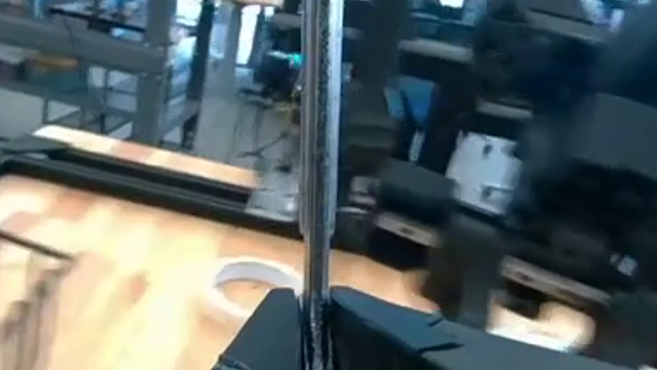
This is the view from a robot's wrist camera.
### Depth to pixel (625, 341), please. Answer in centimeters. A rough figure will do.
24 cm

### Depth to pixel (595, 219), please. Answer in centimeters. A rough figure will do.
27 cm

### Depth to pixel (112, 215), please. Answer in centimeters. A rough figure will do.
58 cm

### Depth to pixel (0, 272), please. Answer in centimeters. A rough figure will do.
44 cm

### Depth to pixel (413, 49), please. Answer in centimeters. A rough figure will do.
109 cm

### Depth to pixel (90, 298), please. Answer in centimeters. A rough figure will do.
44 cm

